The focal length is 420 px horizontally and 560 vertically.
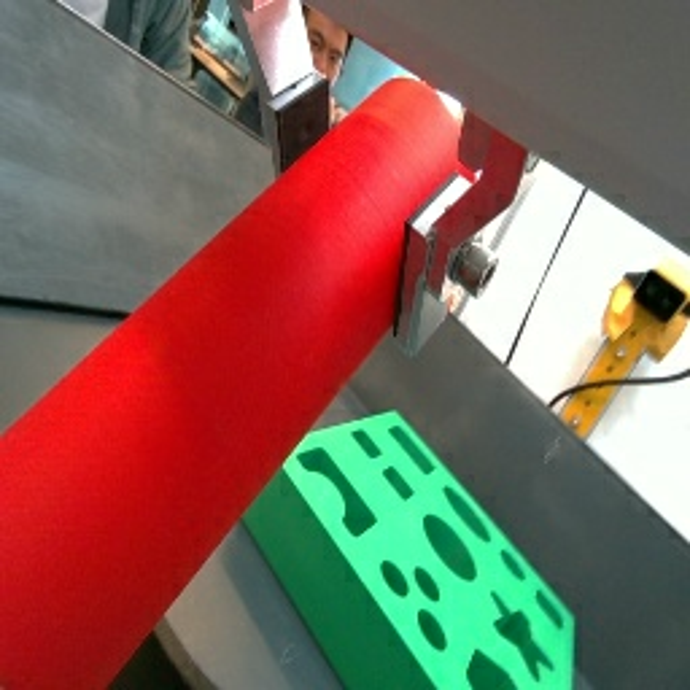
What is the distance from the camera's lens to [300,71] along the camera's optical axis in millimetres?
135

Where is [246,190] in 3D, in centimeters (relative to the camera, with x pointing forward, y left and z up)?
(54.9, 11.8, 15.2)

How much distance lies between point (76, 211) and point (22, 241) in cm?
4.9

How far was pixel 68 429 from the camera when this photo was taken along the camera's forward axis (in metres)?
0.085

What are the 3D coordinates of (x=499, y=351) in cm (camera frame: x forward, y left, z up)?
(62.0, -24.1, -0.8)

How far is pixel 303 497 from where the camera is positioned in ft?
0.914

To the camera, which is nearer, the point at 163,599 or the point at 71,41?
the point at 163,599

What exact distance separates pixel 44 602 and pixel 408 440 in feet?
1.340

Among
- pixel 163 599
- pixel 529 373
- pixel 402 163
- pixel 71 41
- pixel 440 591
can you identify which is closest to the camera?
pixel 163 599

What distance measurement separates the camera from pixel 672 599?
1.375 feet

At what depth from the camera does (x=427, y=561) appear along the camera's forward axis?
1.022 feet

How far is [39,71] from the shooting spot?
0.346 meters

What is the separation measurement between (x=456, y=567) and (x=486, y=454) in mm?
171

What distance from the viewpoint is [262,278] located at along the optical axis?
0.325ft

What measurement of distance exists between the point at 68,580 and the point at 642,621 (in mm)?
533

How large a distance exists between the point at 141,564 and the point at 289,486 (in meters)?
0.202

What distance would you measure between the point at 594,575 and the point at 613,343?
207 mm

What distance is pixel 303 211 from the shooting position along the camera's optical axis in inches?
4.21

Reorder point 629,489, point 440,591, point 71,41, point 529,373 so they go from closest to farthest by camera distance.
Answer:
point 440,591, point 71,41, point 629,489, point 529,373

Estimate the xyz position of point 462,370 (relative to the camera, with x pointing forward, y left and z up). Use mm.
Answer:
(540, -161, -25)

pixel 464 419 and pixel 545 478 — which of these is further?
pixel 464 419

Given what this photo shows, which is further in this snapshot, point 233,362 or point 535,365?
point 535,365

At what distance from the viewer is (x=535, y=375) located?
1.916 feet
